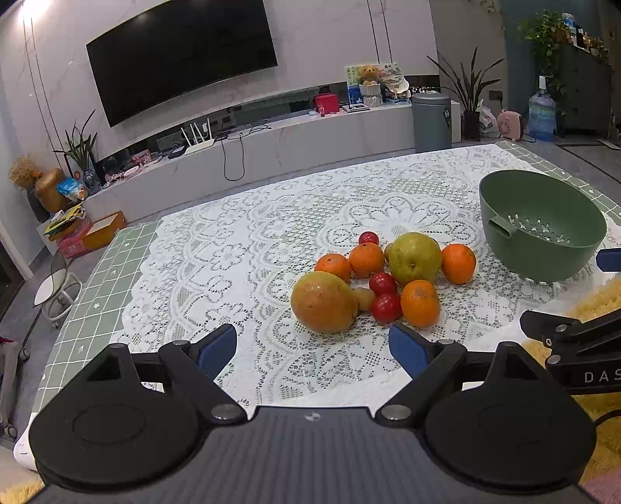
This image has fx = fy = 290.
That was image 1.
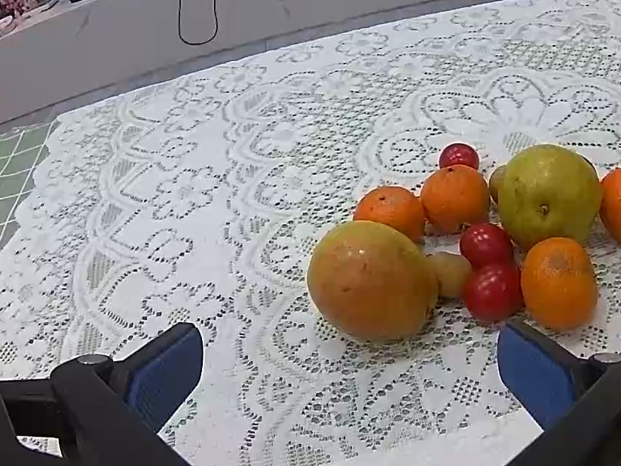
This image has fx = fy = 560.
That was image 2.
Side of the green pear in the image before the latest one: right.
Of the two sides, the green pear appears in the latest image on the right.
